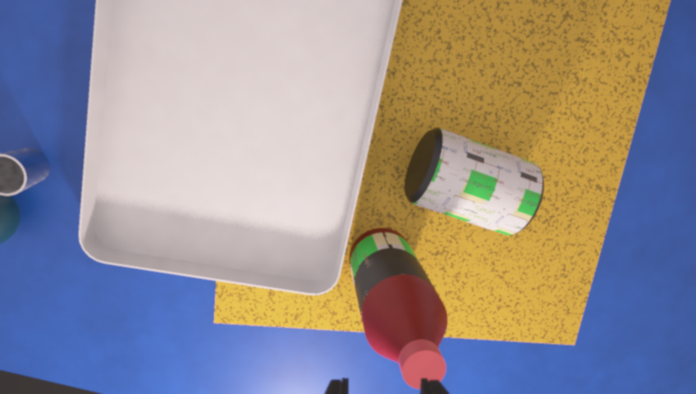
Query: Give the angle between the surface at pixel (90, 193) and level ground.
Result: Roughly 90°
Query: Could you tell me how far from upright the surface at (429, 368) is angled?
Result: Roughly 90°
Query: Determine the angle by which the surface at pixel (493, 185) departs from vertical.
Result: Roughly 77°
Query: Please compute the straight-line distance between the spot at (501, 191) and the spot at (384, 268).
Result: Roughly 12 cm
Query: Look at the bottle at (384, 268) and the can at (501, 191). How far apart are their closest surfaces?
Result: Roughly 4 cm
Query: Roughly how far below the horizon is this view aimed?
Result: Roughly 74°
